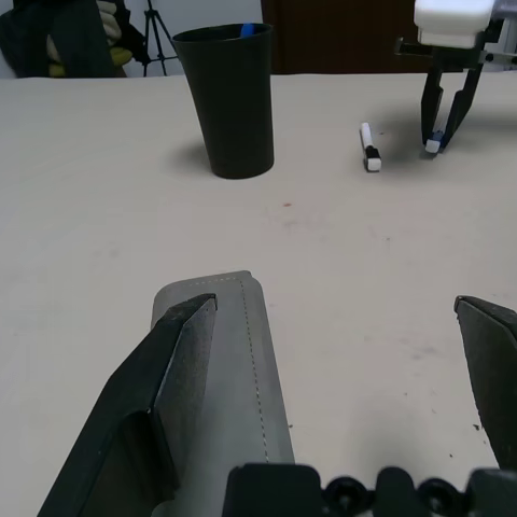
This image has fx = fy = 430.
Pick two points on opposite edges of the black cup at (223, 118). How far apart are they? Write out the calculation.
Physical span ~ 13.3 cm
Edges: (222, 26), (224, 177)
Span in the image = sqrt((224 - 222)**2 + (177 - 26)**2) = 151 px
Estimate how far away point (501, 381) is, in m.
0.092
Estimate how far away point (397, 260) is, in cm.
27.1
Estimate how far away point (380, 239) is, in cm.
29.2
